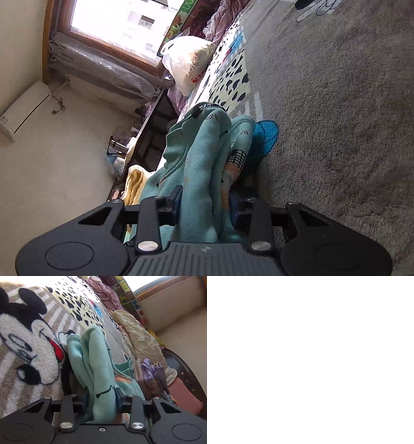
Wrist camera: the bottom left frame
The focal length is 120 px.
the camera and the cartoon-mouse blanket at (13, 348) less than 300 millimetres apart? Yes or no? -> Yes
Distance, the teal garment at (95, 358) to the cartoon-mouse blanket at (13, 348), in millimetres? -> ~100 millimetres
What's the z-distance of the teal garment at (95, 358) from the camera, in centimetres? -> 13.9 centimetres or so.
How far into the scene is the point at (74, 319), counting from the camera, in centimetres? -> I'd estimate 30.5 centimetres.
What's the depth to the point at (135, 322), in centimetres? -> Looks like 119.9 centimetres.
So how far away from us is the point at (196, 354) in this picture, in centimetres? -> I'd say 133.8 centimetres.
